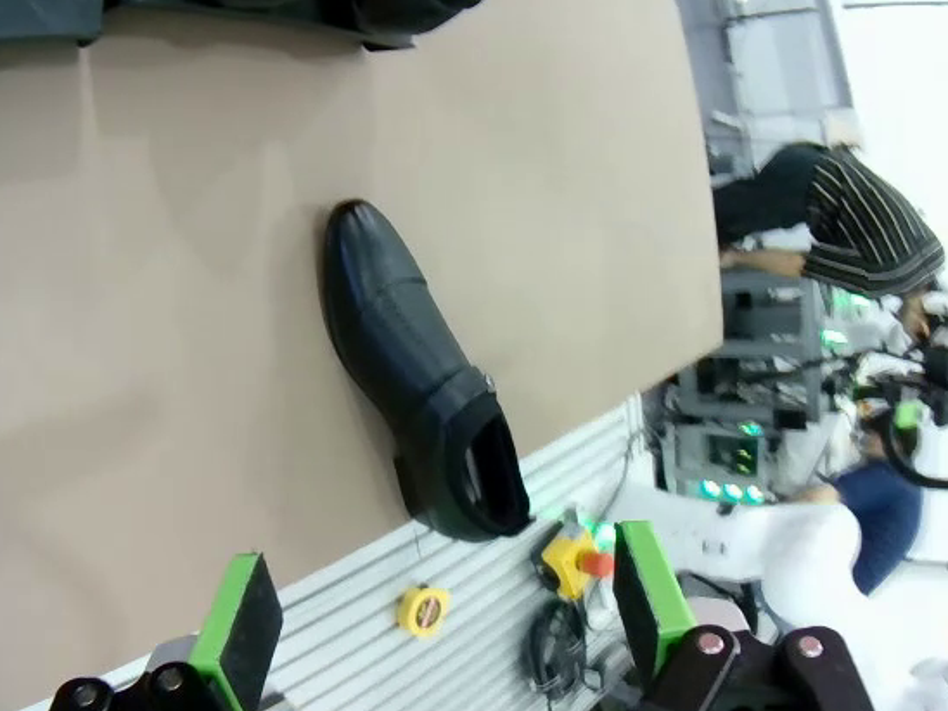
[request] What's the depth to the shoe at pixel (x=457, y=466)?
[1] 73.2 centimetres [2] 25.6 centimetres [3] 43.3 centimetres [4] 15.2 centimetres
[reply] [3] 43.3 centimetres
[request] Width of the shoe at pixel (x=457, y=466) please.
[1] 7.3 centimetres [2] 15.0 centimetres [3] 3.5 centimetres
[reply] [1] 7.3 centimetres
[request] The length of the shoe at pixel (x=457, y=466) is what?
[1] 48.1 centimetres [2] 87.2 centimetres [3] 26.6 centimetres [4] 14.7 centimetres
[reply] [3] 26.6 centimetres
